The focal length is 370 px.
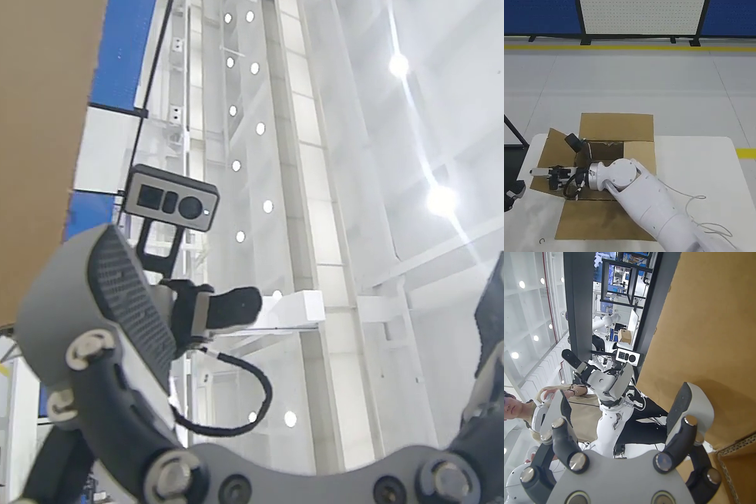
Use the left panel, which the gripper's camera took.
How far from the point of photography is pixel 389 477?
0.063m

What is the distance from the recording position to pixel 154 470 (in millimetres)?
69

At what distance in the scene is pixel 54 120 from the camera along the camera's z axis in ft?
0.603

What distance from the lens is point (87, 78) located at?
0.189 meters

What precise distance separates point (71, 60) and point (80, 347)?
17.4cm

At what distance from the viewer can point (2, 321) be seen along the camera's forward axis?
156 mm

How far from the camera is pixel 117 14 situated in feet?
7.754

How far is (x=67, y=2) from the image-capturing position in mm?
219

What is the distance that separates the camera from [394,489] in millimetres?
62

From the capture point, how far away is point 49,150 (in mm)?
177

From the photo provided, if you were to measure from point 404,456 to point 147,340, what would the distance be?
0.231 ft

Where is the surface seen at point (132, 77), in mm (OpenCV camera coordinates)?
(-895, -1314, 2847)

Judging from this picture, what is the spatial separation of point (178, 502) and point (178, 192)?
0.243 meters

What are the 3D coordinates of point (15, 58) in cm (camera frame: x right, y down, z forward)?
(-12.9, -10.5, 21.0)

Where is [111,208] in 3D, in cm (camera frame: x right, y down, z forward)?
(-164.2, -52.2, 462.3)
